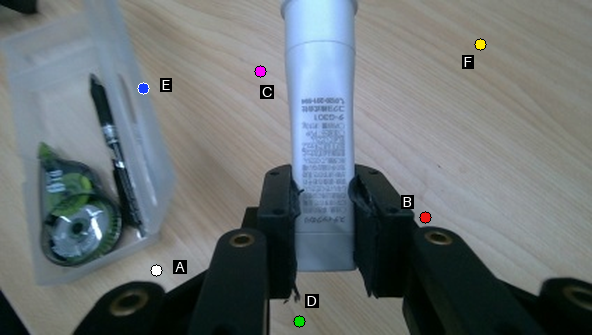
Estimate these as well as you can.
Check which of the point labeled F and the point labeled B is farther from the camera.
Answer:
point labeled F
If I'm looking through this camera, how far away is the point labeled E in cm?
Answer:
24.8
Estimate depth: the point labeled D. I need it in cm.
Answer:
18.3
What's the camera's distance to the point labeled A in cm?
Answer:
19.8
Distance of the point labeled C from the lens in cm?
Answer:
24.6
